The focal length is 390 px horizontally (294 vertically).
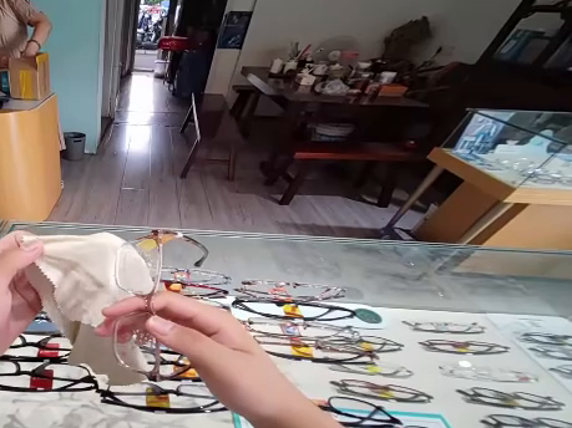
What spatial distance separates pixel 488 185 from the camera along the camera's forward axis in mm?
2382

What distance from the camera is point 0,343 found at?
22.3 cm

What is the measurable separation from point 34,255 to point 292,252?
0.876 metres

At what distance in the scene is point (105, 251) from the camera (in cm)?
26.2

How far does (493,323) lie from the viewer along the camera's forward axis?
1.046 meters

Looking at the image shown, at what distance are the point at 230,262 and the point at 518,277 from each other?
0.728m

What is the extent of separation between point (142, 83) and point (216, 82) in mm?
3530

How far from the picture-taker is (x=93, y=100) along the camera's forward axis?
294.3 centimetres

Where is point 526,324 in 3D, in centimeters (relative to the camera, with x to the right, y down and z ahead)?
(46.0, 32.0, 108.4)

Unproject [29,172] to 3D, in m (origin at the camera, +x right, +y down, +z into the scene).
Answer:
(-1.179, -0.318, 1.680)

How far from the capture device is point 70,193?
230.0cm

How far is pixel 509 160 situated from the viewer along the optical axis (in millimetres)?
2593

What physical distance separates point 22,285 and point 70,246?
6.5 centimetres

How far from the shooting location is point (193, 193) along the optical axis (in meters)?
2.874

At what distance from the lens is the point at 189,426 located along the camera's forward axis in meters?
0.525

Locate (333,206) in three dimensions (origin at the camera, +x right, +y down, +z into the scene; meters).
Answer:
(0.293, -0.057, 3.289)
